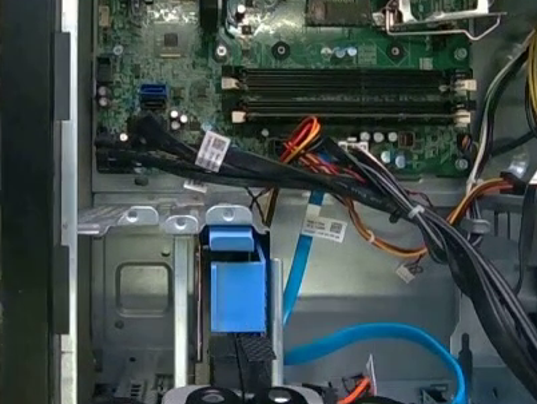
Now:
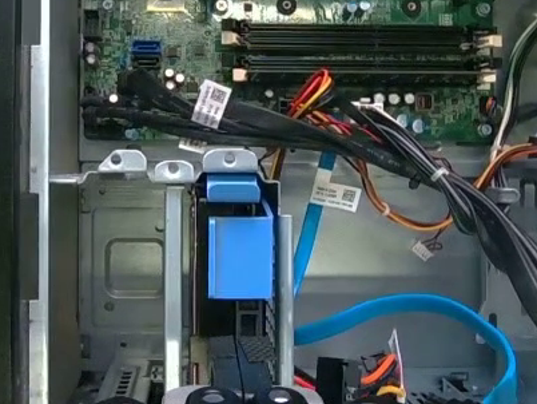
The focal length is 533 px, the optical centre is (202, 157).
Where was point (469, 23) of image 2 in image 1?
[447, 67]
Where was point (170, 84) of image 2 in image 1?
[175, 125]
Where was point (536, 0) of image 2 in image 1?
[510, 43]
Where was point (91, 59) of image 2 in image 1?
[103, 102]
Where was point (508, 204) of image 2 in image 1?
[480, 234]
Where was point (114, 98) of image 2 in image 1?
[124, 137]
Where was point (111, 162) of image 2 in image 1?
[128, 216]
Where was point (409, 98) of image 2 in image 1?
[392, 136]
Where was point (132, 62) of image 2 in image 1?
[140, 103]
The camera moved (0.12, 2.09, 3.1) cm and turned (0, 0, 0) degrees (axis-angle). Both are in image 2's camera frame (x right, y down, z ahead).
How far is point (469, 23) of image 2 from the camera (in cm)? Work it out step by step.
Match in image 1: (447, 67)
Lens distortion: small
Without the rotation = (447, 67) rotated by (0, 0, 0) degrees = (447, 67)
Shift in y = 67 - 23 = 44 px
Pixels from centre = 67 - 157 = -90 px
Depth = (focal length × move down - pixels from centre × move ahead) / shift = (533 × 2.09 - (-90) × 3.1) / 44 = (1113.97 - (-279)) / 44 = 1392.97 / 44 = 31.7 cm
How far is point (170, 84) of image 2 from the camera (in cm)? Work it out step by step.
Match in image 1: (175, 125)
Lens distortion: small
Without the rotation = (175, 125) rotated by (0, 0, 0) degrees = (175, 125)
Shift in y = 125 - 84 = 41 px
Pixels from centre = 125 - 157 = -32 px
Depth = (focal length × move down - pixels from centre × move ahead) / shift = (533 × 2.09 - (-32) × 3.1) / 41 = (1113.97 - (-99.2)) / 41 = 1213.17 / 41 = 29.6 cm
